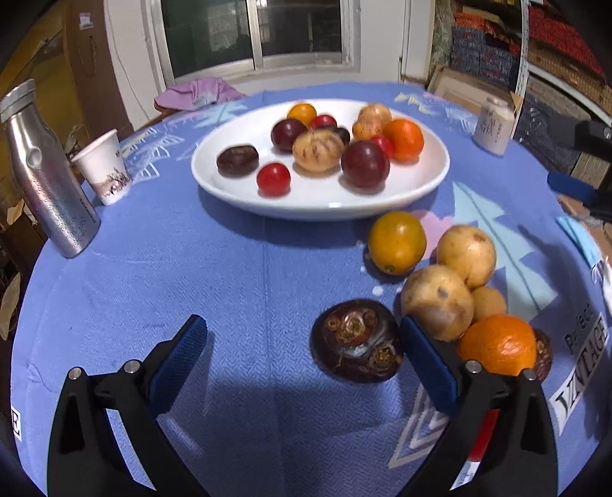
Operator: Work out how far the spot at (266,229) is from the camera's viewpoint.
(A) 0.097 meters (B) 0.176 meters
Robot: (B)
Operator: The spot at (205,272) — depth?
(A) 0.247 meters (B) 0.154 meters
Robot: (B)
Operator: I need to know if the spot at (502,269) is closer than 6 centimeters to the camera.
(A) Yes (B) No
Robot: (B)
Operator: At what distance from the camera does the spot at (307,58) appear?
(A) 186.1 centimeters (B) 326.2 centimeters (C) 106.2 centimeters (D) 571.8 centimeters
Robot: (C)
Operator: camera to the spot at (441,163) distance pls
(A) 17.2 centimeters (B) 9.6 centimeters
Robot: (A)
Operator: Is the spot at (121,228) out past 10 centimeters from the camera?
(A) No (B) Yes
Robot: (B)
